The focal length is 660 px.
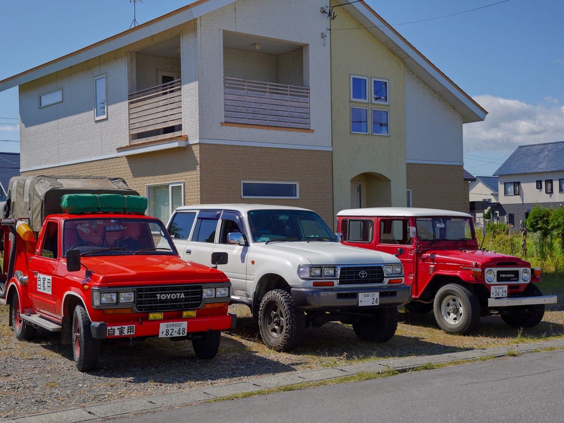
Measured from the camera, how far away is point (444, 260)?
10.7 meters

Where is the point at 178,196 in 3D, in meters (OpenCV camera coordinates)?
(-2.62, -0.38, 16.74)

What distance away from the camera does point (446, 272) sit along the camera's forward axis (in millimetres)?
10585

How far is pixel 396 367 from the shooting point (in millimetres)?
7915

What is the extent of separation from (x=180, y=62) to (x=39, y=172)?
6.40 m

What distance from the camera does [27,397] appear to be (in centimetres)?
655

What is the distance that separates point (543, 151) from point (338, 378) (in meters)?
57.3

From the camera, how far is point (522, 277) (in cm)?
1057

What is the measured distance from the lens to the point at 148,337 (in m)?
7.39

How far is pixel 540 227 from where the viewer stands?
22.7 m

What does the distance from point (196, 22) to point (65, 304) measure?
9.72 meters

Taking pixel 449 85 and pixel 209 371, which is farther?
pixel 449 85

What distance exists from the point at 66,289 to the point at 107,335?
1127 mm

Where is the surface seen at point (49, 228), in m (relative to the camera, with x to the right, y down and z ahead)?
(-3.17, 0.24, 8.97)

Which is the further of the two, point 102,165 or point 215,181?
point 102,165

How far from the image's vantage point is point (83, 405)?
6.28 metres

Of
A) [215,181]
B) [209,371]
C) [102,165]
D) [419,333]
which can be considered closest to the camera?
[209,371]

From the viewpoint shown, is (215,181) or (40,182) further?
(215,181)

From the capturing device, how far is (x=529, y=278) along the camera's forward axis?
10.6m

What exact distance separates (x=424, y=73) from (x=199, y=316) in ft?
48.5

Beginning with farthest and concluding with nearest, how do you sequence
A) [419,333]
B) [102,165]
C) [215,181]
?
[102,165] > [215,181] > [419,333]

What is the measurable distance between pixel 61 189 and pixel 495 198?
65.6m

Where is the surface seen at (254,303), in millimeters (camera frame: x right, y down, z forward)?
(-391, 1313, 9464)
